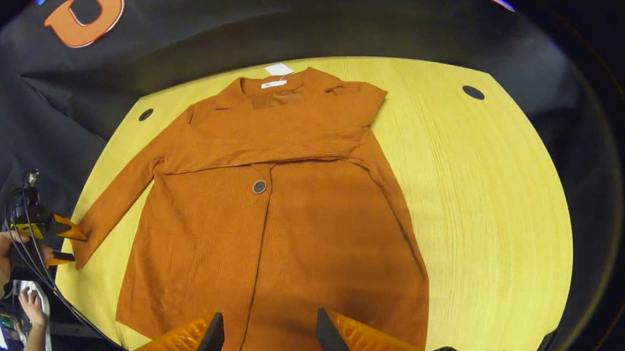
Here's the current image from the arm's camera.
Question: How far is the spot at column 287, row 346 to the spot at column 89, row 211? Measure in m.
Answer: 0.563 meters

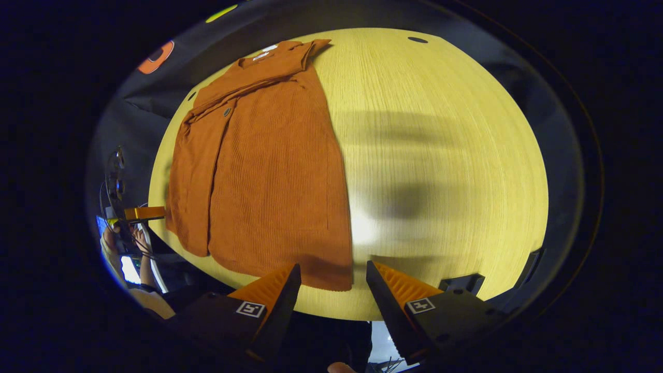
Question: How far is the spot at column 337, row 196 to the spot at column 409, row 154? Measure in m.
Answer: 0.096 meters

